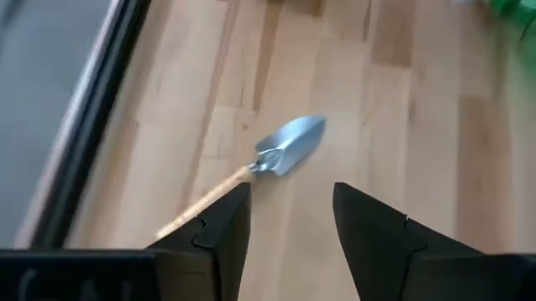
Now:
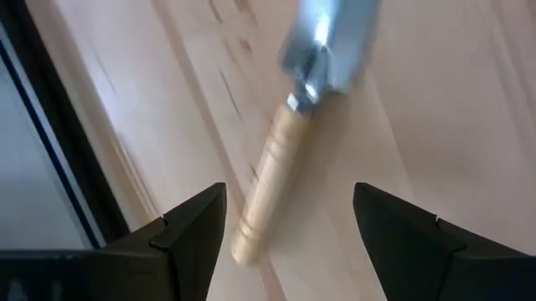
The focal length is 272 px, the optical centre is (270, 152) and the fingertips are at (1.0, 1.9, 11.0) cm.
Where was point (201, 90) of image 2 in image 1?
[206, 134]
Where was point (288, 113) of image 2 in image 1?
[246, 171]
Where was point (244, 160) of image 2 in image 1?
[204, 183]
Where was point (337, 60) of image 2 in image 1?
[284, 160]
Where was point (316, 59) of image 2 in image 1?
[275, 154]
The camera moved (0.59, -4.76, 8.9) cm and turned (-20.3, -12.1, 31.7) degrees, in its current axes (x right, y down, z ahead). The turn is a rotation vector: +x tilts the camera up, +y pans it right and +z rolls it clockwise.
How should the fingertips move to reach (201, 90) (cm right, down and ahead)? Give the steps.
Same point in image 1: (206, 134)
Lens distortion: small
With the camera's turn undone = (206, 134) rotated by (20.3, 12.1, -31.7) degrees = (233, 61)
Shift in x = 233 - 201 = 32 px
Pixels from centre = 233 - 270 = -37 px
Depth = (focal length * move right - pixels from centre * move ahead) / shift = (272 * 0.59 - (-37) * 8.9) / 32 = (160.48 - (-329.3)) / 32 = 489.78 / 32 = 15.3 cm
Right of the camera = (x - centre x) * depth / focal length = (201 - 270) * 15.3 / 272 = -3.9 cm
Down from the camera = (y - centre y) * depth / focal length = (90 - 152) * 15.3 / 272 = -3.5 cm
Offset = (right, down, depth) - fingertips = (-3.9, -3.5, 15.3) - (1.0, 1.9, 11.0) = (-4.9, -5.4, 4.3) cm
Between the fingers? no
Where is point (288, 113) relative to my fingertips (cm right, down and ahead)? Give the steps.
Same point in image 1: (246, 171)
Lens distortion: small
With the camera's turn undone = (246, 171) rotated by (20.3, 12.1, -31.7) degrees = (288, 71)
Shift in y = 71 - 113 = -42 px
Pixels from centre = 71 - 152 = -81 px
Depth = (focal length * move down - pixels from centre * move ahead) / shift = (272 * (-4.76) - (-81) * 8.9) / (-42) = (-1294.72 - (-720.9)) / (-42) = -573.82 / (-42) = 13.7 cm
Right of the camera = (x - centre x) * depth / focal length = (288 - 270) * 13.7 / 272 = 0.9 cm
Down from the camera = (y - centre y) * depth / focal length = (113 - 152) * 13.7 / 272 = -2.0 cm
Offset = (right, down, depth) - fingertips = (0.9, -2.0, 13.7) - (1.0, 1.9, 11.0) = (-0.1, -3.9, 2.7) cm
Between the fingers? no
